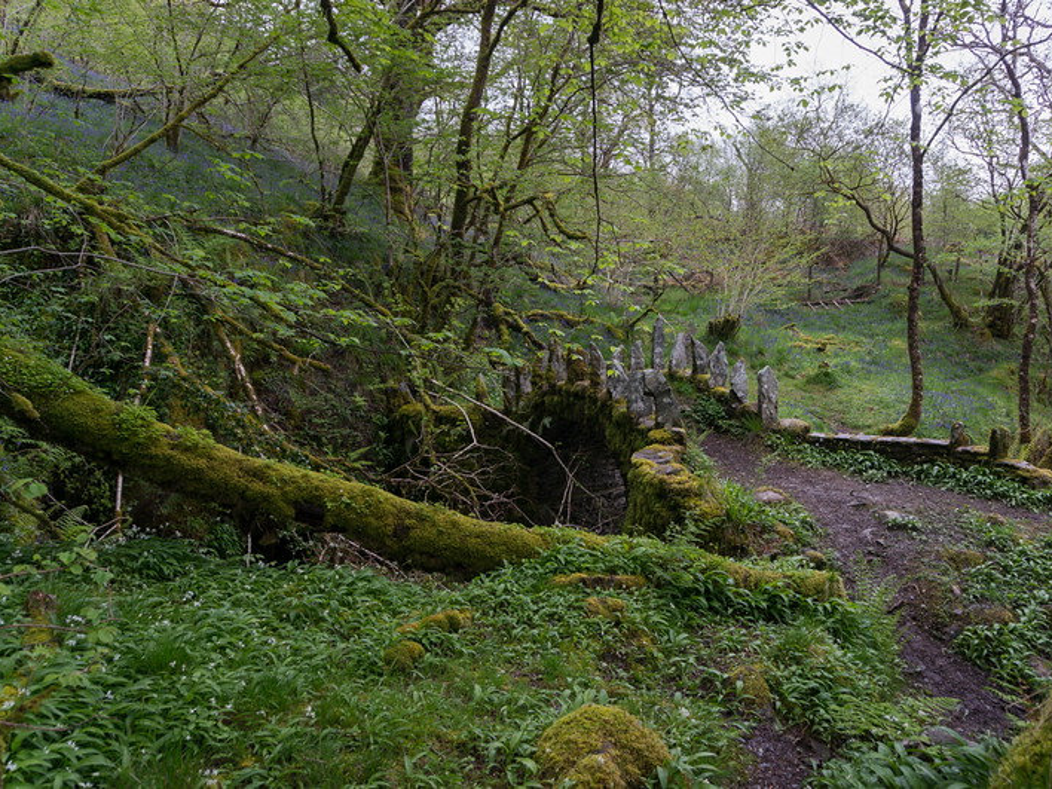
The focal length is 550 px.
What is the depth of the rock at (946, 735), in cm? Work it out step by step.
Edges: (922, 735), (961, 735)
True size ≈ 19.1 cm
Size in pixels = 961 − 922 = 39 px
Depth = focal length × true size / size in pixels = 550 × 19.1 / 39 = 269.4 cm
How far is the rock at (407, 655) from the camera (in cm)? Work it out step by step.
Edges: (383, 654), (425, 654)
True size ≈ 23.6 cm
Size in pixels = 425 − 383 = 42 px
Depth = focal length × true size / size in pixels = 550 × 23.6 / 42 = 309.0 cm
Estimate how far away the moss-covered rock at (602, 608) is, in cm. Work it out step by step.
Edges: (584, 603), (625, 611)
True size ≈ 29.3 cm
Size in pixels = √((625 − 584)² + (611 − 603)²) = 42 px
Depth = focal length × true size / size in pixels = 550 × 29.3 / 42 = 383.7 cm
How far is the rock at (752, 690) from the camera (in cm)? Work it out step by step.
Edges: (741, 665), (760, 709)
True size ≈ 28.0 cm
Size in pixels = √((760 − 741)² + (709 − 665)²) = 48 px
Depth = focal length × true size / size in pixels = 550 × 28.0 / 48 = 320.8 cm
